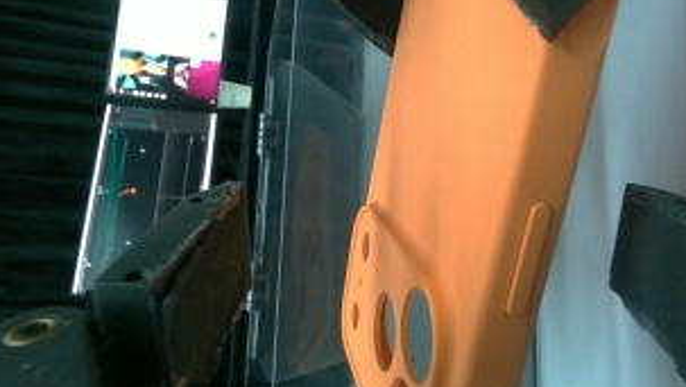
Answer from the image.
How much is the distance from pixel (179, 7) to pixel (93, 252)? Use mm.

851 mm.

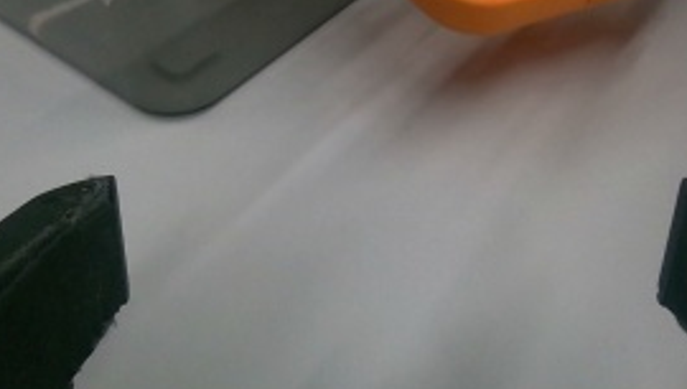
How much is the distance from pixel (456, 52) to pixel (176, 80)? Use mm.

117 mm.

